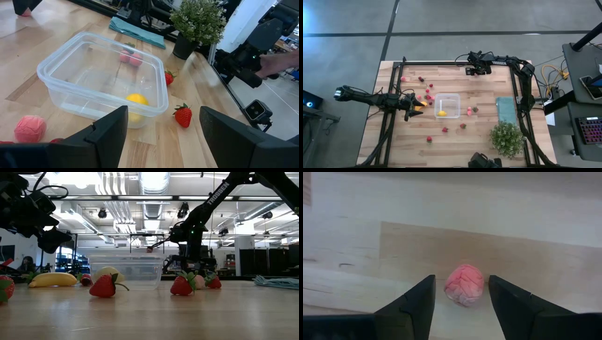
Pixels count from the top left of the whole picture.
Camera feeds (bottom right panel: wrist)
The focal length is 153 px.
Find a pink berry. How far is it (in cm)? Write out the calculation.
Position in the image: (463, 285)
Edges: (449, 275), (481, 294)
Size in pixels = √((481 − 449)² + (294 − 275)²) = 37 px
Real size ≈ 2.3 cm
Distance from the camera = focal length × real size ÷ size in pixels = 153 × 2.3 ÷ 37 = 9.5 cm
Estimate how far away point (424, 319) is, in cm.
7.5
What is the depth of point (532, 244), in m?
0.107
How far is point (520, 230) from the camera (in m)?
0.106
